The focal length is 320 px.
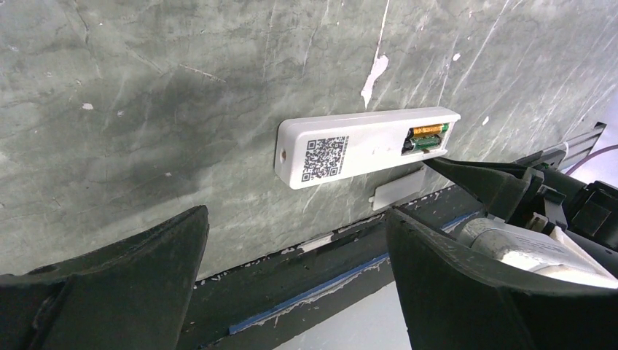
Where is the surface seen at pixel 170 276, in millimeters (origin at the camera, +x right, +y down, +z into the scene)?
(-48, 35, 109)

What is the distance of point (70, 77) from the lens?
0.369 feet

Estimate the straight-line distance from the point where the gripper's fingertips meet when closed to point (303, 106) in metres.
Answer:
0.063

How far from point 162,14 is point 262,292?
0.639 ft

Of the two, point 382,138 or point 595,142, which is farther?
point 595,142

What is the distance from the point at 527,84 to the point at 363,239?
23.8cm

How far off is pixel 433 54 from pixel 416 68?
17mm

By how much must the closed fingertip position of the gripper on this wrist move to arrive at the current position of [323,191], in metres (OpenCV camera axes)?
(0.017, -0.007, 0.074)

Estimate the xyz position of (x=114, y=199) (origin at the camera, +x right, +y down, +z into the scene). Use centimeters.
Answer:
(-8.9, 1.0, 14.3)

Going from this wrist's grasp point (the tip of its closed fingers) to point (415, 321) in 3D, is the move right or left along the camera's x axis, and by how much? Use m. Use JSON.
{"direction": "right", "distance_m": 0.042}

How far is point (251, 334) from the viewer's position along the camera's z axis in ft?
0.823

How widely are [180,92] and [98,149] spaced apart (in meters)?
0.041

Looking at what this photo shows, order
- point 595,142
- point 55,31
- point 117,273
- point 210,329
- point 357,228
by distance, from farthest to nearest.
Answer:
point 595,142 → point 357,228 → point 210,329 → point 55,31 → point 117,273

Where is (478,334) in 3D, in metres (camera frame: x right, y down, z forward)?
(0.037, 0.034, 0.068)

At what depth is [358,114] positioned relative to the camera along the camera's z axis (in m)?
0.198

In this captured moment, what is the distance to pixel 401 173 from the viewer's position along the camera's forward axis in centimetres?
27.1

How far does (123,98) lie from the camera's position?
12.5 centimetres

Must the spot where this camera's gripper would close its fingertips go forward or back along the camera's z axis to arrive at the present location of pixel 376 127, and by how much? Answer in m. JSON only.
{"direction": "forward", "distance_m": 0.040}

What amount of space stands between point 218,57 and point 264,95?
0.099 ft

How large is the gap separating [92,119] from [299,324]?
0.793 ft

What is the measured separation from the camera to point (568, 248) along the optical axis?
169mm

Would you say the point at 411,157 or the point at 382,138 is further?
the point at 411,157

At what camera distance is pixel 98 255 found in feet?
0.285

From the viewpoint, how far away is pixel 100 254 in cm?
8.9

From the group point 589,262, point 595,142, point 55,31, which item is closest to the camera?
point 55,31

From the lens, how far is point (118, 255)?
0.087 metres

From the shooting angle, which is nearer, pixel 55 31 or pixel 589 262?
pixel 55 31
